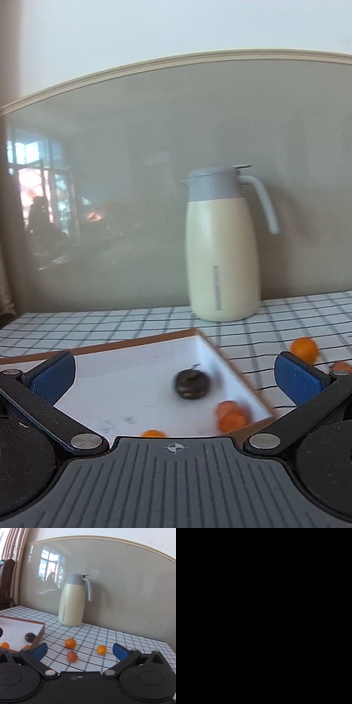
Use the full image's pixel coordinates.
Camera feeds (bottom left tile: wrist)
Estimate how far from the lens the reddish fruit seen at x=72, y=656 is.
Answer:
27.5 centimetres
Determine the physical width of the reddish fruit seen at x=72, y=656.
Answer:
3.2 centimetres
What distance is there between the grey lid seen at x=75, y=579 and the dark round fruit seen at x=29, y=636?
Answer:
32.9 centimetres
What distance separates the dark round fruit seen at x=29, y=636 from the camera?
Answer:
32.5 centimetres
